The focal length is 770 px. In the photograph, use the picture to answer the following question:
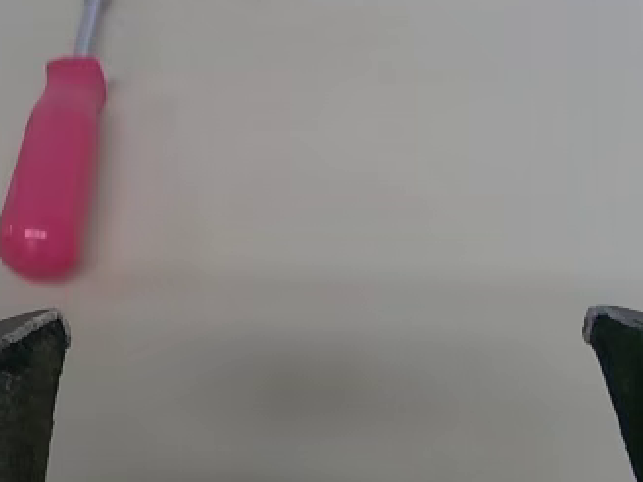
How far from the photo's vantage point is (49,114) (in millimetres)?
219

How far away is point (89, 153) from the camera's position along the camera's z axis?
0.702 ft

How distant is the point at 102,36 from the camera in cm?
25.6

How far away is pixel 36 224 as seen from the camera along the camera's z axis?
0.190 metres

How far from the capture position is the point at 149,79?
0.788 feet

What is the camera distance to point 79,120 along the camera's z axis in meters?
0.220

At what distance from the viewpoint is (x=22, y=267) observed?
18.7 centimetres

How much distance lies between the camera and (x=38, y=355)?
0.285 feet
